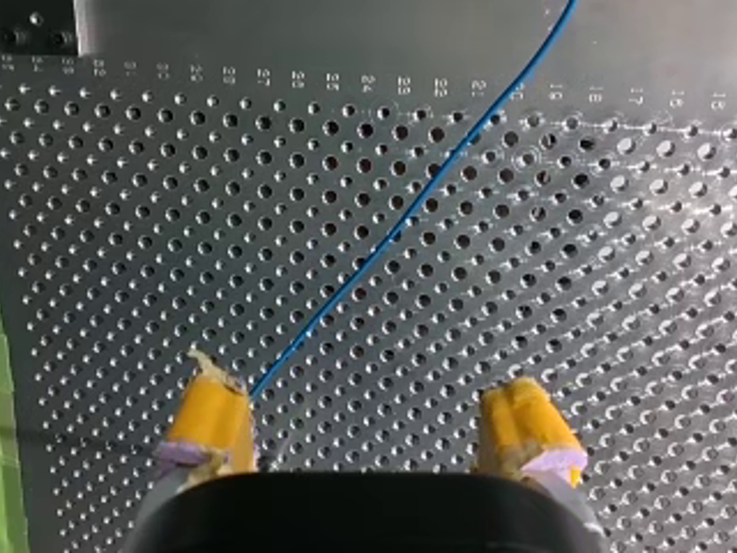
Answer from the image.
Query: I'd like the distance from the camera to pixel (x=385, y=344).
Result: 0.437 metres
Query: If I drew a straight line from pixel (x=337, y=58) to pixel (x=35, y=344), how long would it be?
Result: 0.292 metres
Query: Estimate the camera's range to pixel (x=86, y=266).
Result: 0.457 metres
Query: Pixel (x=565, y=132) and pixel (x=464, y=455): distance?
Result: 0.214 metres
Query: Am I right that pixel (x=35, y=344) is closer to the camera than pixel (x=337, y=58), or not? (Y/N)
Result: N
